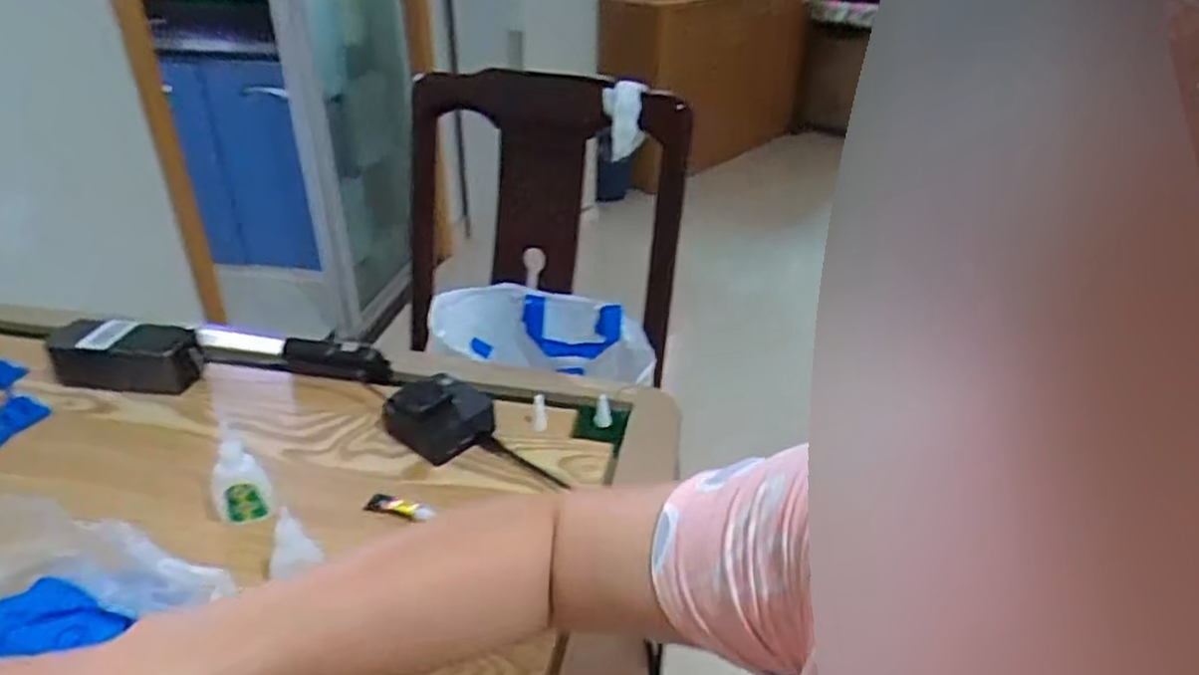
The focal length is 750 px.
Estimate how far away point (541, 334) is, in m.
0.95
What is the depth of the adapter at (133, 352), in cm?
73.2
